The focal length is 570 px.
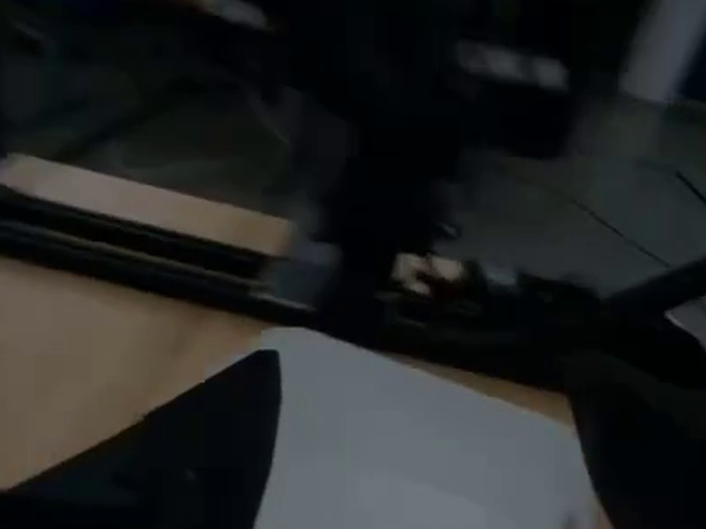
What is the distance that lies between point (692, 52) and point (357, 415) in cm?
538.7

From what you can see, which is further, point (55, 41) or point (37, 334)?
point (55, 41)

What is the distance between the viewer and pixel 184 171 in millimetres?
2533

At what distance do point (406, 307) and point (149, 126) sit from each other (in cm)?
273.1

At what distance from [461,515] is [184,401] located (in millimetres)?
294

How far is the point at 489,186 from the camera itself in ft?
10.222

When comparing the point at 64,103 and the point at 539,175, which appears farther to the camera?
the point at 539,175

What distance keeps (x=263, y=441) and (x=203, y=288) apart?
404 millimetres

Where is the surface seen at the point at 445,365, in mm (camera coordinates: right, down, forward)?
(78, 86, 478)

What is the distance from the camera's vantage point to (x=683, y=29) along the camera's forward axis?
175.40 inches

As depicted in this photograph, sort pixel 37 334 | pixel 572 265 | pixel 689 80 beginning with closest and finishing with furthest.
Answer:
1. pixel 37 334
2. pixel 572 265
3. pixel 689 80

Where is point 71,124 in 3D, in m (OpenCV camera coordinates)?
(-1.317, -0.656, 2.744)

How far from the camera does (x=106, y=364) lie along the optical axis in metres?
0.410

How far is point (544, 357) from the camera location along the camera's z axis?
1.540 feet

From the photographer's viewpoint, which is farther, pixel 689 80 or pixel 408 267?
pixel 689 80

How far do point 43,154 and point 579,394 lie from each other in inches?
107.15

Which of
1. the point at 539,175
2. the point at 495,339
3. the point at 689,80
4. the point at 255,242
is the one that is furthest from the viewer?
the point at 689,80

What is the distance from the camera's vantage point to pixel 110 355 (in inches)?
16.49

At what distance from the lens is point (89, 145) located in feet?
8.522

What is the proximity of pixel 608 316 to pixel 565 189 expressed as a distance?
3.074m

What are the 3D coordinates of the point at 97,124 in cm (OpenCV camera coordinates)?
(-122.0, -67.1, 280.4)

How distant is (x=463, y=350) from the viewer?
1.545 feet

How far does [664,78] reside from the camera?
15.225 ft
